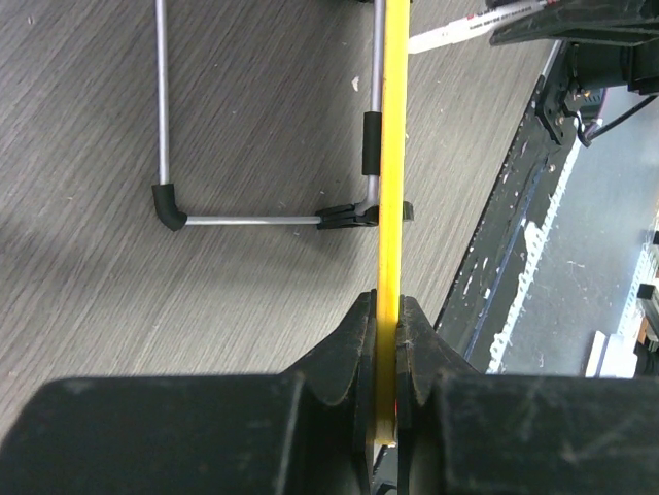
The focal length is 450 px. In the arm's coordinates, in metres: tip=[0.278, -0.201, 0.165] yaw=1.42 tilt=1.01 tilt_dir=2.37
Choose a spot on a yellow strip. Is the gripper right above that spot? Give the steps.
Yellow strip: pixel (392, 38)
Spot straight below the gripper: (208, 259)
Offset right in the image ≈ -0.023 m, ignoring height (the point only appears right of the landing spot because of the viewpoint)
Offset up in the image ≈ 0.072 m
Image right, in the arm's axes = (cos(yaw), sin(yaw)) = (cos(1.42), sin(1.42)) = (0.150, 0.989)
Image up, in the arm's axes = (-sin(yaw), cos(yaw)) = (-0.989, 0.150)
Move = offset right × image right + offset up × image up = -0.023 × (0.150, 0.989) + 0.072 × (-0.989, 0.150) = (-0.075, -0.012) m
New position = tip + move = (0.278, -0.201) + (-0.075, -0.012) = (0.203, -0.213) m
Length of the move = √((-0.075)² + (-0.012)²) = 0.076 m
Lined up (within 0.02 m)? 0.076 ≥ 0.02, so no
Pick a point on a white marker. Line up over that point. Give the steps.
White marker: pixel (480, 23)
Spot straight below the gripper: (208, 259)
Offset right in the image ≈ 0.091 m
Offset up in the image ≈ 0.122 m
Image right, in the arm's axes = (cos(yaw), sin(yaw)) = (cos(1.42), sin(1.42)) = (0.150, 0.989)
Image up, in the arm's axes = (-sin(yaw), cos(yaw)) = (-0.989, 0.150)
Move = offset right × image right + offset up × image up = 0.091 × (0.150, 0.989) + 0.122 × (-0.989, 0.150) = (-0.107, 0.108) m
New position = tip + move = (0.278, -0.201) + (-0.107, 0.108) = (0.171, -0.093) m
Length of the move = √((-0.107)² + 0.108²) = 0.152 m
Lined up before the move (within 0.02 m)? 0.152 ≥ 0.02, so no
